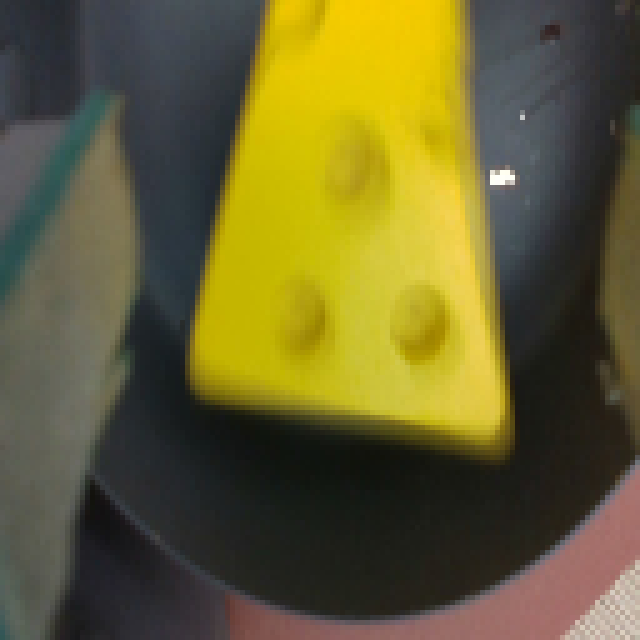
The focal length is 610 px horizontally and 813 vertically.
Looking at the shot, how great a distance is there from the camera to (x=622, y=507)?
25.2 cm

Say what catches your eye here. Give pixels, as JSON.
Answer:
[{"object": "dark pot", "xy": [327, 537]}, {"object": "cheese wedge", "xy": [352, 237]}]

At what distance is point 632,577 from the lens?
0.862 ft

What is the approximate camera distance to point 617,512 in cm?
25.3
